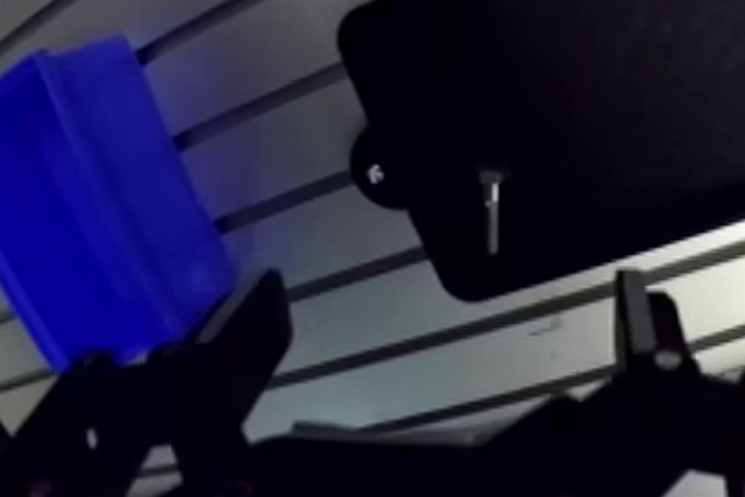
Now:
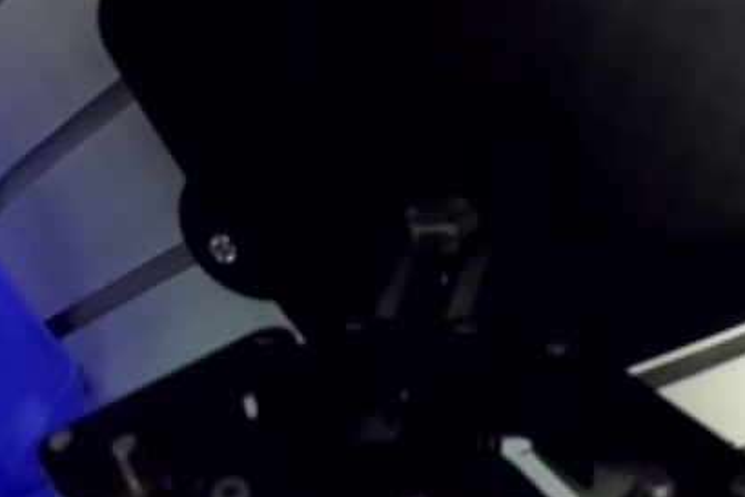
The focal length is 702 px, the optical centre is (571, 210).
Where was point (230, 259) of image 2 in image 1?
[379, 181]
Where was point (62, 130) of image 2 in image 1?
[274, 93]
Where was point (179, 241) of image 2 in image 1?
[346, 168]
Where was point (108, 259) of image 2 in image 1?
[285, 178]
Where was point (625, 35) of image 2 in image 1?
[615, 81]
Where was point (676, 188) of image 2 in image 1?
[635, 165]
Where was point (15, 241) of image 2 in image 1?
[212, 160]
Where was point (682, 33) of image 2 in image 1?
[644, 83]
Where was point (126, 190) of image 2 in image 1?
[313, 135]
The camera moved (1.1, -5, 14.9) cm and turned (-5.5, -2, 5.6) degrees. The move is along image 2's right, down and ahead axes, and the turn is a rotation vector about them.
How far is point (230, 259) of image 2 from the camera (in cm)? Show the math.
Match in image 1: (379, 181)
Lens distortion: too large to triangulate
Estimated depth ≈ 17.3 cm
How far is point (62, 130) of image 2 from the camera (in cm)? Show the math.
Match in image 1: (274, 93)
Lens distortion: too large to triangulate
Estimated depth ≈ 16.6 cm
